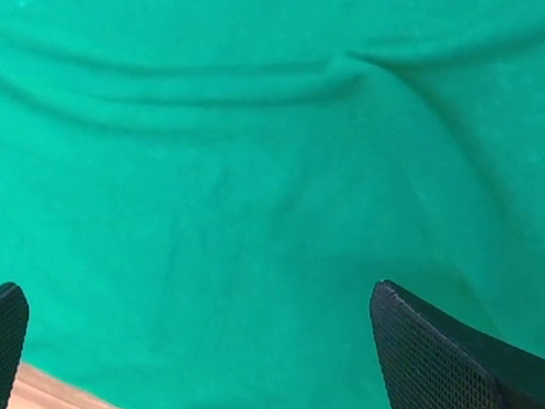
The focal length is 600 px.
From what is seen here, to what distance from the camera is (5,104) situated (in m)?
0.303

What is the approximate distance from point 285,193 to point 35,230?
14.4cm

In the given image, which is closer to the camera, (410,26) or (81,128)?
(410,26)

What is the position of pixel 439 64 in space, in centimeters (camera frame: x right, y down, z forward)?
(5.7, -4.9, 21.4)

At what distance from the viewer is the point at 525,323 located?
210mm

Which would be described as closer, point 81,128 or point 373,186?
point 373,186

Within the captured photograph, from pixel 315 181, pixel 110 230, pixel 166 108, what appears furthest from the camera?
pixel 110 230

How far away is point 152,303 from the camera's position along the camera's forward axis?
27.7cm

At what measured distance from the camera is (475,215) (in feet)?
0.702

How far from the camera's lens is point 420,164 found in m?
0.220

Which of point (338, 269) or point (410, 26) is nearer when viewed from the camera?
point (410, 26)

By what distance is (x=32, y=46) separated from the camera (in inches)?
11.45

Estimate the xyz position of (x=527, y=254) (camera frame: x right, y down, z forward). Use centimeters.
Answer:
(8.5, 1.7, 20.8)

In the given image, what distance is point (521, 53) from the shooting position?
0.668ft

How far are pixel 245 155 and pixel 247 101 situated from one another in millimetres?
22

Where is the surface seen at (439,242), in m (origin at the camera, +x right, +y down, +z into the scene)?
(0.059, 0.014, 0.220)

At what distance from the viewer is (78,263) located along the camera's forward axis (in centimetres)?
29.4

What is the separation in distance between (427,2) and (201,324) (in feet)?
0.525

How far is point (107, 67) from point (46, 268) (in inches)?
4.32

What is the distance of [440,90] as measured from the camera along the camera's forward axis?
215mm

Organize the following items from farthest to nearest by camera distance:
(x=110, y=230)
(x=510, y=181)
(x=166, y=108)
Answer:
(x=110, y=230) > (x=166, y=108) > (x=510, y=181)

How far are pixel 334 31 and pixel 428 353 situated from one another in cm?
14.9

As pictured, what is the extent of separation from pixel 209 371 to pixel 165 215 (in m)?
0.074
